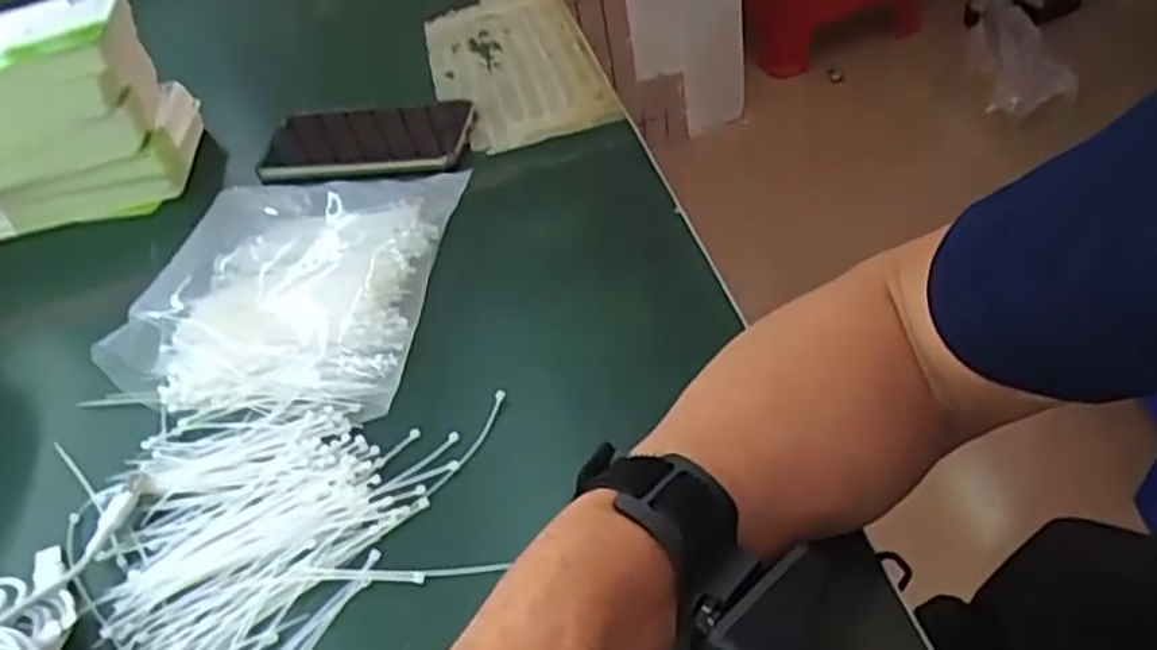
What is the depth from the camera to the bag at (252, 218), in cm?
53.5
